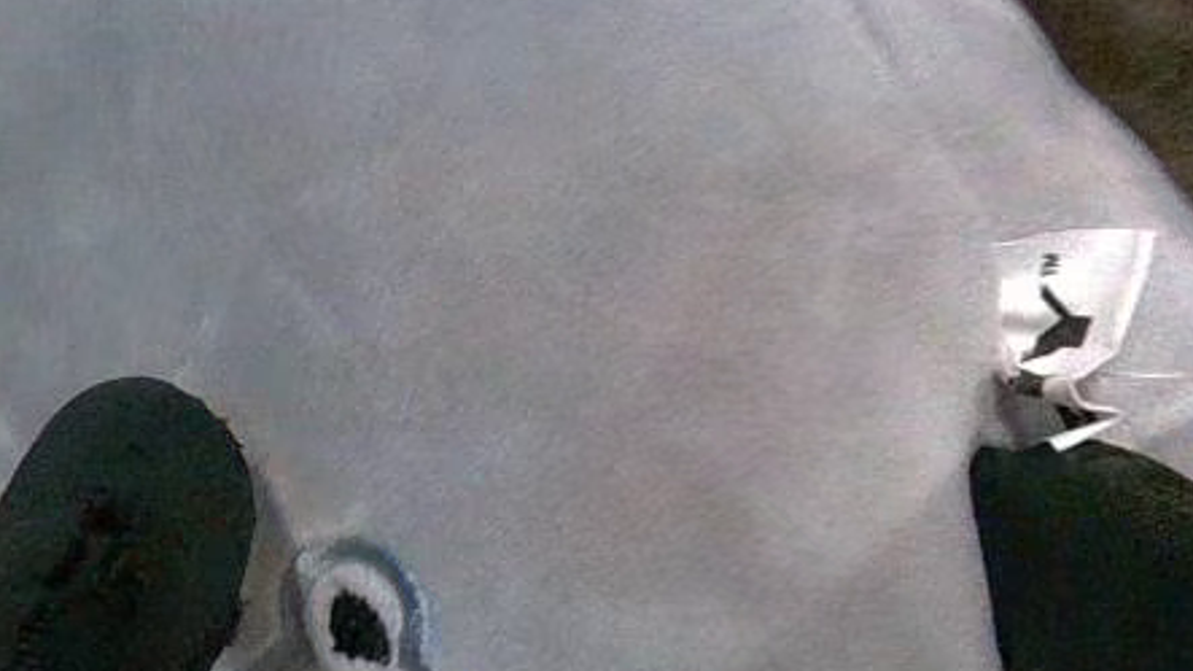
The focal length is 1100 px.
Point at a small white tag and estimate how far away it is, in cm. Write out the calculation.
Position in the image: (1070, 281)
Edge pixels: (1074, 230), (1074, 445)
Apparent span = 445 - 230 = 215 px
Real span ≈ 1.9 cm
Depth = focal length × real span / apparent span = 1100 × 1.9 / 215 = 9.7 cm
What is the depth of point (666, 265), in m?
0.095
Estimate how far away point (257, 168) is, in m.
0.112
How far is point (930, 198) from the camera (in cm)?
9.4
